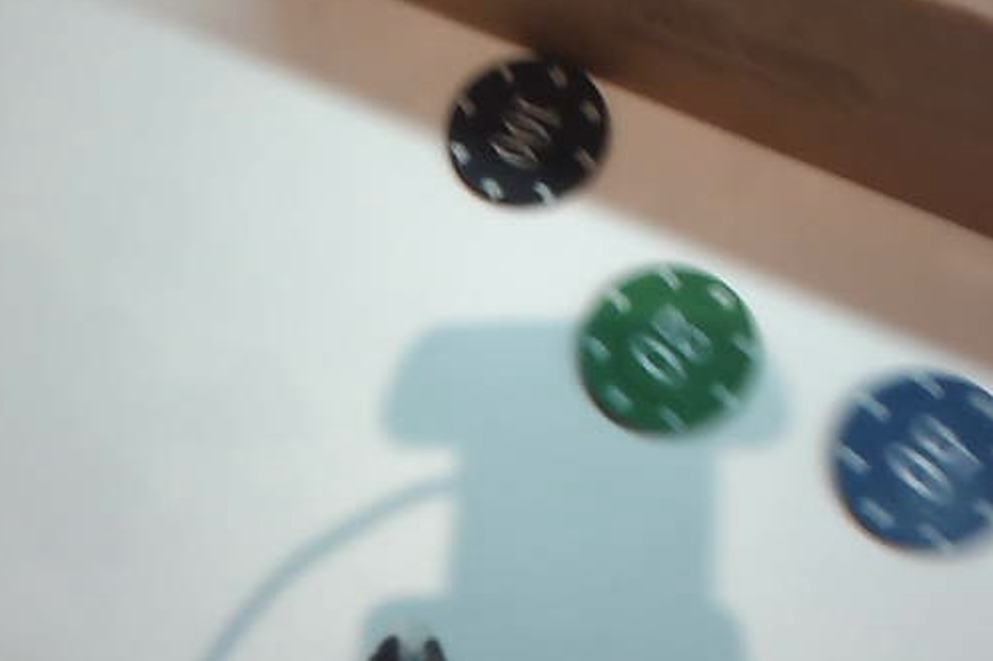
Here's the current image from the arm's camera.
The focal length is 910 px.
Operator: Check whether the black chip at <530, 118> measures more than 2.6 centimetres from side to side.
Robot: yes
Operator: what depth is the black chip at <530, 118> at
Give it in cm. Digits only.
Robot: 21.1
